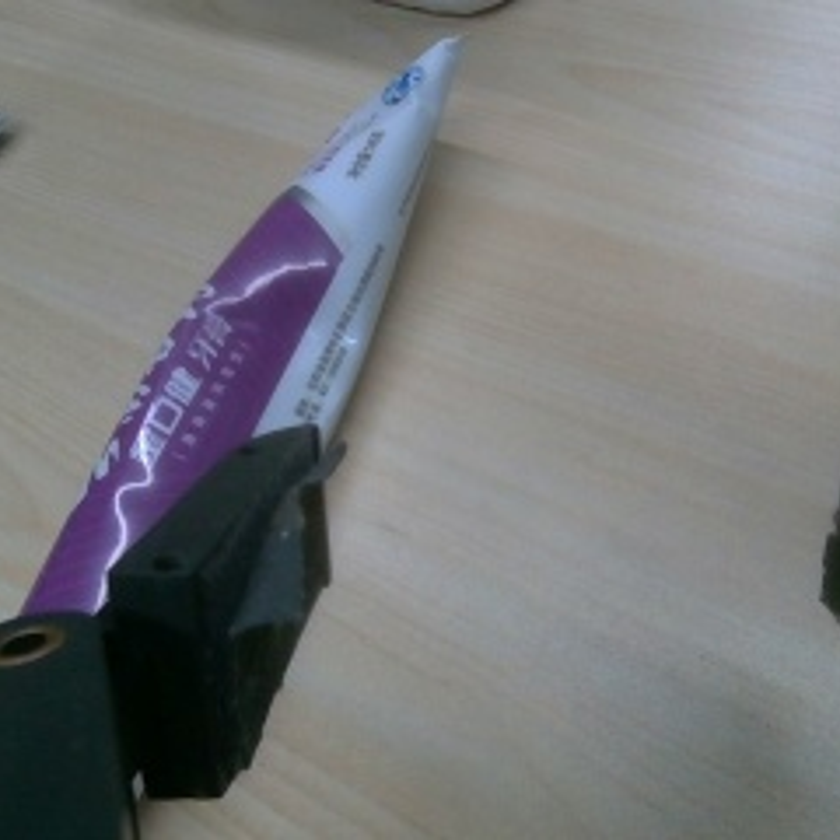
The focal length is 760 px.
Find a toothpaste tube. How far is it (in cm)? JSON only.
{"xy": [257, 369], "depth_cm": 15.1}
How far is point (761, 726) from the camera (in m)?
0.128
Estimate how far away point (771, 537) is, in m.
0.147
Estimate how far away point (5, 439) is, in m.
0.179
